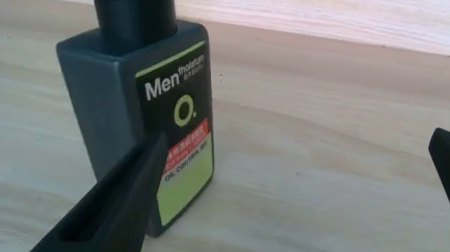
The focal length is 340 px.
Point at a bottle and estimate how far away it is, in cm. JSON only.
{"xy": [135, 62], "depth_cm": 13.1}
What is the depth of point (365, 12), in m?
0.42
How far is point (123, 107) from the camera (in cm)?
13.4
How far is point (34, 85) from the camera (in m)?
0.32
